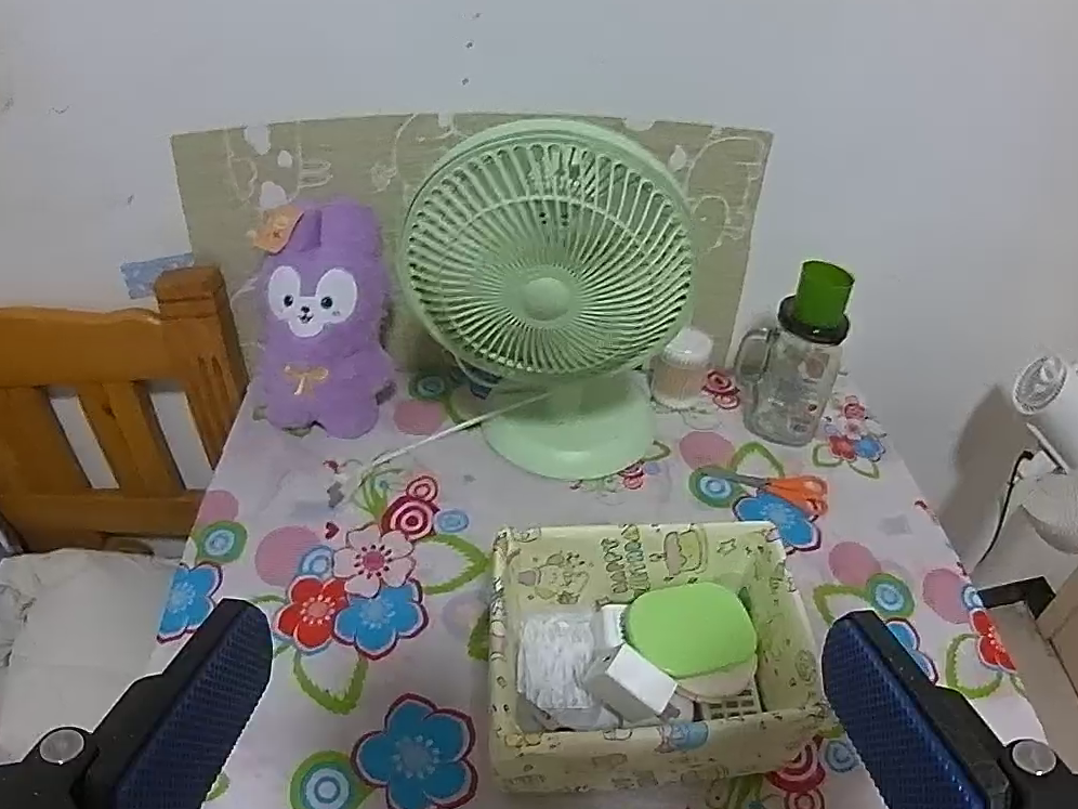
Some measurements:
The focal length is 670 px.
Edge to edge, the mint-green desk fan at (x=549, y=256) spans 8 inches.
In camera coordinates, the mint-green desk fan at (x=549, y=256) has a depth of 17 inches.
